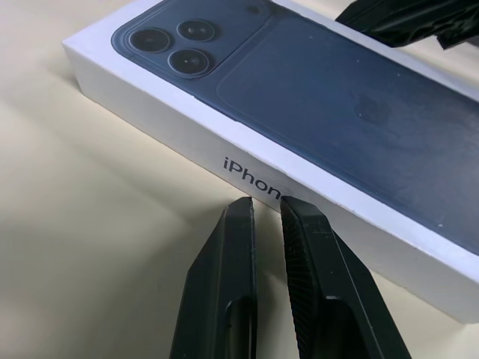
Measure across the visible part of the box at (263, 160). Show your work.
True span ≈ 17.9 cm
Opposite edges: (93, 24), (465, 322)
Span in the image = √((465 − 93)² + (322 − 24)²) = 477 px
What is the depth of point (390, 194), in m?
0.094
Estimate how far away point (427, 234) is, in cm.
8.9
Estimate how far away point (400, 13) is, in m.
0.140
